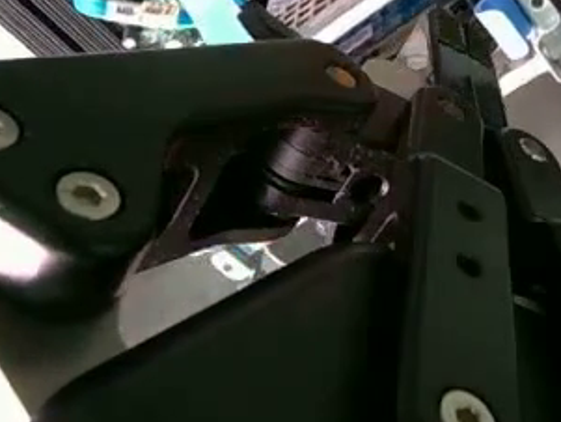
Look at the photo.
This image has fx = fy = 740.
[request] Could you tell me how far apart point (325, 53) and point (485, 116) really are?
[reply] 3.5 centimeters
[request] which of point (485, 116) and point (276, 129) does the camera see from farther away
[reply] point (485, 116)
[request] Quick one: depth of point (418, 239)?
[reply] 8.4 centimeters
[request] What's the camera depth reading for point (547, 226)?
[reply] 10.1 centimeters
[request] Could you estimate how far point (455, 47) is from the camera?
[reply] 14.5 centimeters
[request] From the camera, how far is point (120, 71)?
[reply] 9.2 centimeters
